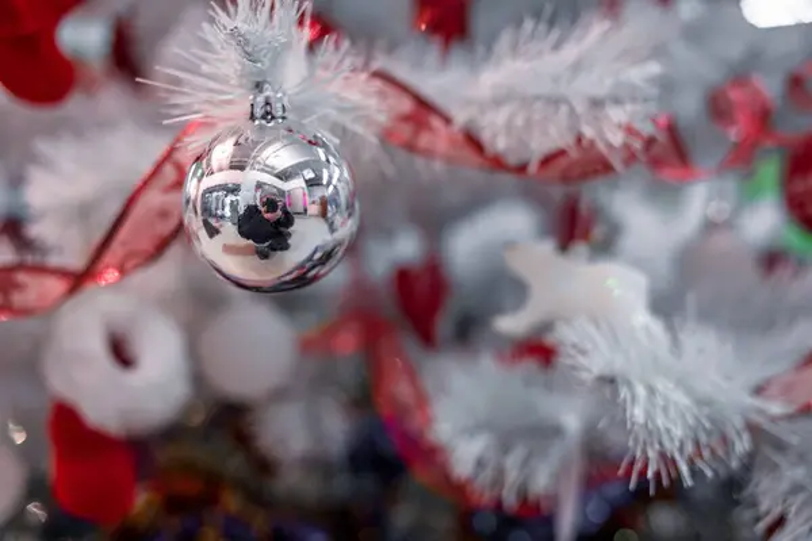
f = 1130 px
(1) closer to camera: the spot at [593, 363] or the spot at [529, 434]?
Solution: the spot at [593, 363]
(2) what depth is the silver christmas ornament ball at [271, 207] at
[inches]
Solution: ~16.3 inches
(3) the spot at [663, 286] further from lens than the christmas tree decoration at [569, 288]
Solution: yes
